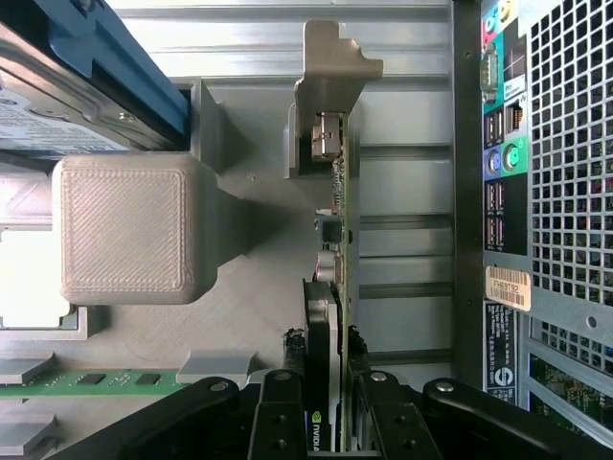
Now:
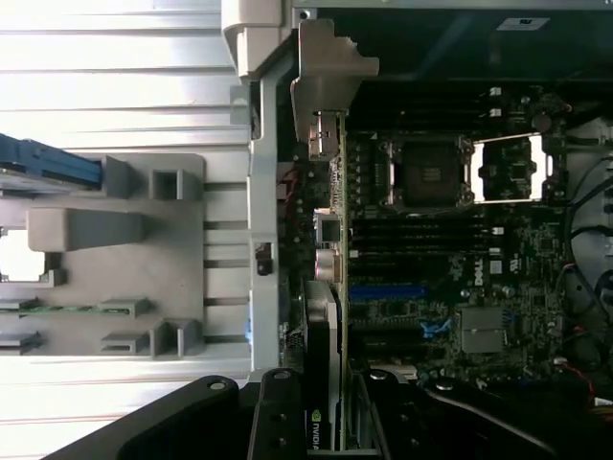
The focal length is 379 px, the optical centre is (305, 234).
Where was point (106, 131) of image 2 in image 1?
[182, 53]
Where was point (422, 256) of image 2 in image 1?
out of view
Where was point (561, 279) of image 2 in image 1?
out of view
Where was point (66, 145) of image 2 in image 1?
hidden
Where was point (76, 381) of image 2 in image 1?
out of view
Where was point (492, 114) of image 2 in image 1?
out of view
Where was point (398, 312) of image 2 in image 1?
out of view
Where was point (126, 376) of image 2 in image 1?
out of view
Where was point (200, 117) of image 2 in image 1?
[351, 28]
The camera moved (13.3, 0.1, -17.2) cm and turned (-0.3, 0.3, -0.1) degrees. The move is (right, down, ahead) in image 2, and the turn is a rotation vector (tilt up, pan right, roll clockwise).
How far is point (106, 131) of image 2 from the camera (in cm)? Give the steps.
Same point in image 1: (182, 53)
Lens distortion: small
Without the rotation = (182, 53) rotated by (0.3, -0.3, 0.1) degrees = (180, 50)
Disparity in y = 50 - 131 = -81 px
Pixels from centre = 50 - 234 = -184 px
Depth = (focal length * move down - pixels from centre * move ahead) / disparity = (379 * 0.1 - (-184) * (-17.2)) / (-81) = (37.9 - 3164.8) / (-81) = -3126.9 / (-81) = 38.6 cm
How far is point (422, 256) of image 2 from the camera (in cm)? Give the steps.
Same point in image 1: out of view, so can't triangulate
Depth: about 37.8 cm
